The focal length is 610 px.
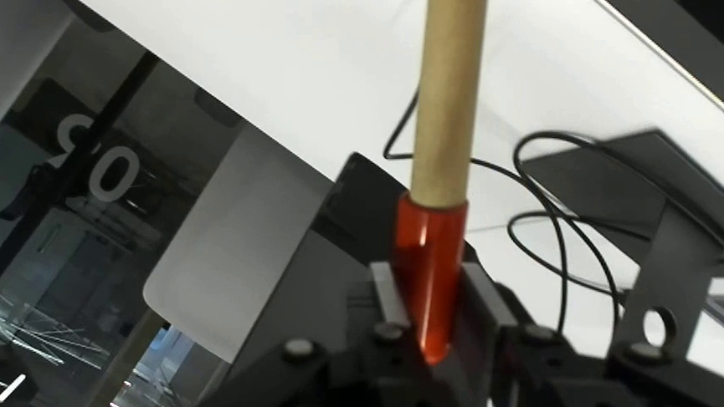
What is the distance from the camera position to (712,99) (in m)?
0.485

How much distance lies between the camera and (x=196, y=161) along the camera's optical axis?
480.1 cm

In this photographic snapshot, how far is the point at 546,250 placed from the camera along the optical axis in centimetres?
88.3

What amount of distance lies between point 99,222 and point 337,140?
14.267ft

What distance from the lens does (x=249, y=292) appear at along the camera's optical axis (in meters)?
1.386

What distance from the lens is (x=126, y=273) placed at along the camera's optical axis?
190.31 inches

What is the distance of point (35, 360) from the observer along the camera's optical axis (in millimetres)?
4590

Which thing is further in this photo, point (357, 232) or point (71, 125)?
point (71, 125)

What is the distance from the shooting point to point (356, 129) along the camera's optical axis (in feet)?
2.838

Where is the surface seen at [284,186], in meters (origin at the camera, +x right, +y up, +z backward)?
(-0.180, 0.038, -1.416)

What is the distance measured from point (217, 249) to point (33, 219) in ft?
3.585

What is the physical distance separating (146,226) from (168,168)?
50.9 centimetres

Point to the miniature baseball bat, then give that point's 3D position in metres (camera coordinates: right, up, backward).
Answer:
[449, 68], at (0.021, 0.033, -0.154)

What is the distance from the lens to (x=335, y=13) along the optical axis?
0.650 m

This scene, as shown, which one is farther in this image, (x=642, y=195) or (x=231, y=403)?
(x=642, y=195)

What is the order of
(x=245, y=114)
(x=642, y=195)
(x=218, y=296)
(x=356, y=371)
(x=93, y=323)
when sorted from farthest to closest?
(x=93, y=323), (x=218, y=296), (x=245, y=114), (x=642, y=195), (x=356, y=371)

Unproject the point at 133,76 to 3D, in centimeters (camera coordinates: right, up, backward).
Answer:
(-86.0, 47.8, -227.3)

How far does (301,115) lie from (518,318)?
2.659ft
